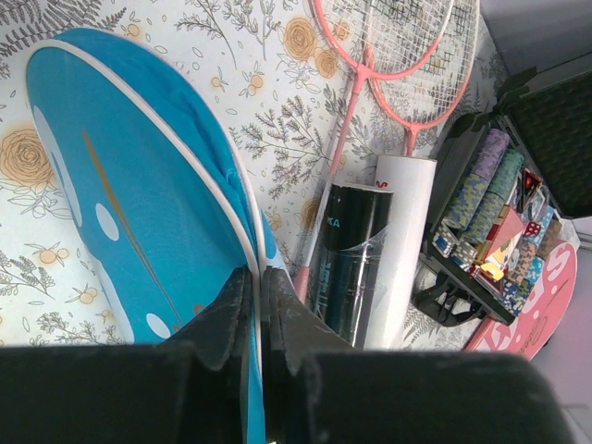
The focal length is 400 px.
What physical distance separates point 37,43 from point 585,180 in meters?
0.73

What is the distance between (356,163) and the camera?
0.47 metres

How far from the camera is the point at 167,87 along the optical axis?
14.5cm

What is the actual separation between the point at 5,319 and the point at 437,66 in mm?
541

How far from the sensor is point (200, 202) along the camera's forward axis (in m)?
0.14

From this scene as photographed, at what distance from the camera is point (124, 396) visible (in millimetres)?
29

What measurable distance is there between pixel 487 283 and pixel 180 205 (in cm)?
55.7

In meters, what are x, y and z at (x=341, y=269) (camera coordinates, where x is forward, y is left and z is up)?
(0.430, -0.048, -0.051)

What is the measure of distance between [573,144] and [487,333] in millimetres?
356

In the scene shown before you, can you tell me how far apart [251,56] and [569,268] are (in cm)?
85.0

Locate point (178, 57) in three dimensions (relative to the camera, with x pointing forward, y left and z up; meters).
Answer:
(0.326, 0.099, 0.137)

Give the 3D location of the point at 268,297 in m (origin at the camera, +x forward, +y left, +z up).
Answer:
(0.110, 0.008, -0.021)

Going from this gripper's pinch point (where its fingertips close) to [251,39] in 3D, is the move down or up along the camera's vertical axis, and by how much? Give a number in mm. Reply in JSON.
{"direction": "up", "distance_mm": 188}

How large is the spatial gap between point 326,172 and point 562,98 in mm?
311

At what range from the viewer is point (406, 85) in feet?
1.63

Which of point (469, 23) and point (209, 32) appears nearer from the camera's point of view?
point (209, 32)

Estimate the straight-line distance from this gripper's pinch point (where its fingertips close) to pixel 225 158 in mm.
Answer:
45

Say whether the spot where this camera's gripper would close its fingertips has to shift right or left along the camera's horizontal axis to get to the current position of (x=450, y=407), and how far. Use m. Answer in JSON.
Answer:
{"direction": "right", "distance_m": 0.025}

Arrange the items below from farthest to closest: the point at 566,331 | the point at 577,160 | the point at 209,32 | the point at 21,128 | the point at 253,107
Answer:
1. the point at 566,331
2. the point at 577,160
3. the point at 253,107
4. the point at 209,32
5. the point at 21,128

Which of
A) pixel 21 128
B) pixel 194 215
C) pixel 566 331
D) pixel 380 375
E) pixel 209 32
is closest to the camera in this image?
pixel 380 375

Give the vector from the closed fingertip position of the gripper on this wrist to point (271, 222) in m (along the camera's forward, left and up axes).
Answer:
(0.271, 0.014, 0.020)

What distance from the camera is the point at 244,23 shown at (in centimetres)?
35.6

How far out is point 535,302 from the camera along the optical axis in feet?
2.77

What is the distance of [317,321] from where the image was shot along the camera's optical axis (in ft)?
0.30

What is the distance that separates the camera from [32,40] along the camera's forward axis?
0.26 meters

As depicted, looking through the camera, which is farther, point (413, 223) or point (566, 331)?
point (566, 331)

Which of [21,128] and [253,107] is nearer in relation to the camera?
[21,128]
